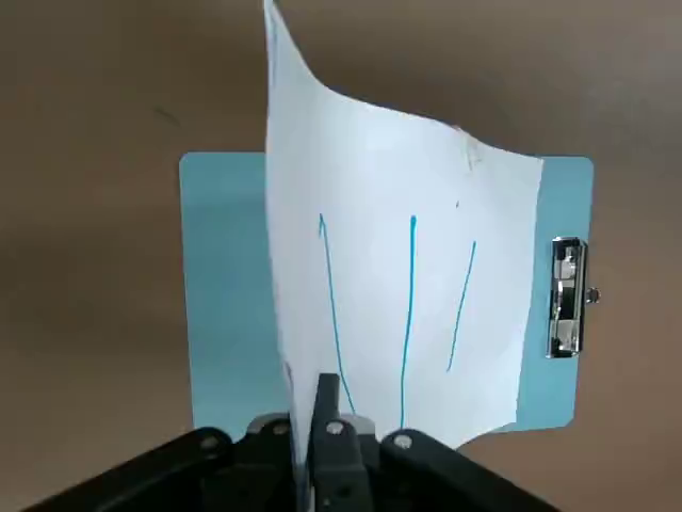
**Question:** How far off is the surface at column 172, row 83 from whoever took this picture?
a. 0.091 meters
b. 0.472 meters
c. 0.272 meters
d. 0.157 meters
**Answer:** c.

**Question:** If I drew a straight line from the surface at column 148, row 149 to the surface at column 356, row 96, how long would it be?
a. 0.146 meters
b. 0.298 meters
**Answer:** a.

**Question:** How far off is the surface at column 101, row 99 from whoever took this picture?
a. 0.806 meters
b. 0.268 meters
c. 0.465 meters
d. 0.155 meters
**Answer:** b.

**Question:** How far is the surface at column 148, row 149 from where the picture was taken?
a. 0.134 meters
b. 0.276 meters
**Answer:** b.

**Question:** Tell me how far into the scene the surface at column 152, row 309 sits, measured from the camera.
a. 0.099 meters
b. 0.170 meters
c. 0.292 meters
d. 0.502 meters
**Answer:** c.

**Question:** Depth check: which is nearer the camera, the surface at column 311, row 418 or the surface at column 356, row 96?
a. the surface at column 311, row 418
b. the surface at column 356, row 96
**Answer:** a.

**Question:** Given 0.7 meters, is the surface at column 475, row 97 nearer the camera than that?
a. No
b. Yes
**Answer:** b.

